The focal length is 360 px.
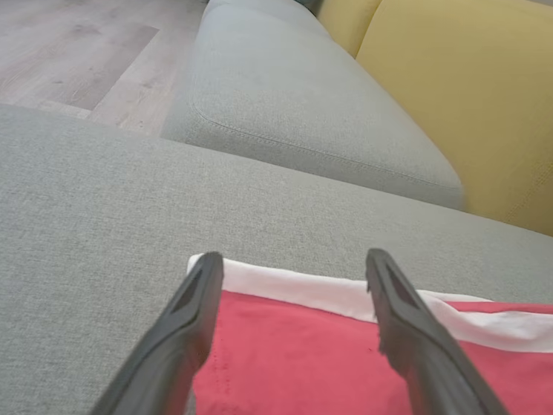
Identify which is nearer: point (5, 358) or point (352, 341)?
point (5, 358)

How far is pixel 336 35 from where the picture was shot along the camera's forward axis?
1.792 m

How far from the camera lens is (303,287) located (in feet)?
0.721

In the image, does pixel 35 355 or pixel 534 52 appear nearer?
pixel 35 355

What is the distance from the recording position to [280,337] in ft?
0.643

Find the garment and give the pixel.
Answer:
(337, 392)

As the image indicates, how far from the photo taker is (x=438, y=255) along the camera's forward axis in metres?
0.340

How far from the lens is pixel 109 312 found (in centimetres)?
19.7

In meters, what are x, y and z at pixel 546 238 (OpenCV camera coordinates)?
(0.398, 0.045, 0.508)

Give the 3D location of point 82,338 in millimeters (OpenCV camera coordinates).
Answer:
(-98, 66, 181)

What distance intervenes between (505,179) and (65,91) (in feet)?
4.158

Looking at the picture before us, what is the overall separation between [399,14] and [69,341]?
1385 mm

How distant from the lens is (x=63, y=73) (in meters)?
1.298

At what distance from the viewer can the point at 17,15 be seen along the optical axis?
63.72 inches

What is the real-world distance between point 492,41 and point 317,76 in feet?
1.273

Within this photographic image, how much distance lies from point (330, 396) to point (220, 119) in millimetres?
467

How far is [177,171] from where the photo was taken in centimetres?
33.8
